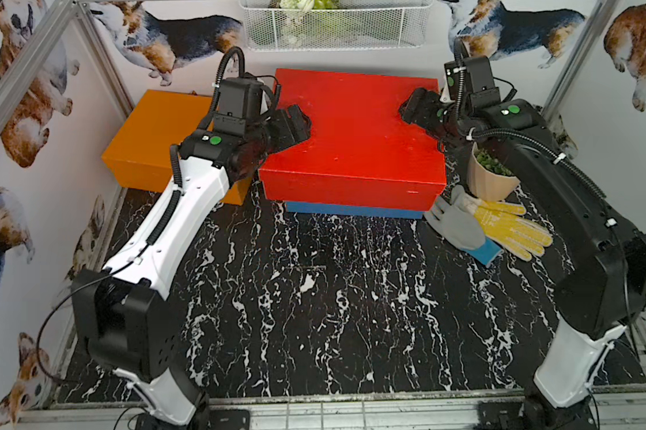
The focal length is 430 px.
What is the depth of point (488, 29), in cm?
106.8
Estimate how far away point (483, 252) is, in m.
0.971
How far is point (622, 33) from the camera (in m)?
0.968
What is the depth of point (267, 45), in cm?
91.6
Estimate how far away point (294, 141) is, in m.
0.730
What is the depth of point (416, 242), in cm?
100.0
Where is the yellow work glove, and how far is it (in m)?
(498, 221), 1.019 m
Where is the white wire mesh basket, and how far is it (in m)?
(390, 11), 0.857 m
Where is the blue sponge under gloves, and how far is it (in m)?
(488, 251), 0.974 m
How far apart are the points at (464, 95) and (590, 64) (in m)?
0.667
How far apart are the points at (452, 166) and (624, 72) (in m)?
0.436
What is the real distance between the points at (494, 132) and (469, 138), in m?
0.037
